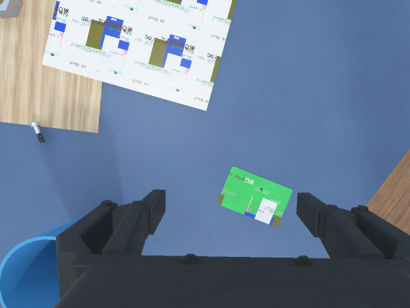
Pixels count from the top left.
In camera terms, does the TCP go up or down to point at the nut located at <9, 2>?
(a) up
(b) down
a

how far left or right do the fingers have to go to be in line with the nut located at <9, 2>
(a) left 24.6 cm
(b) right 24.6 cm
a

Check: the bolt located at <37, 132> lies to the left of the end effector?
(a) Yes
(b) No
a

In the direction the gripper is pointing, how far off is the bolt located at <37, 132>?
(a) 15.0 cm
(b) 58.8 cm
(c) 29.7 cm
a

find the forward offset of the card located at <254, 196> from the fingertips along the gripper's axis
(a) 15.5 cm
(b) 28.2 cm
(c) 8.6 cm
a

How much farther forward along the gripper's pointing direction is the nut located at <9, 2> than the fingertips?
(a) 9.2 cm
(b) 15.0 cm
b

left or right of the jaws: the card located at <254, 196>
(a) left
(b) right
b

Up or down from the gripper's aim in the wrist cam: how far to the bolt located at <37, 132>?
(a) up 3.1 cm
(b) down 3.1 cm
a

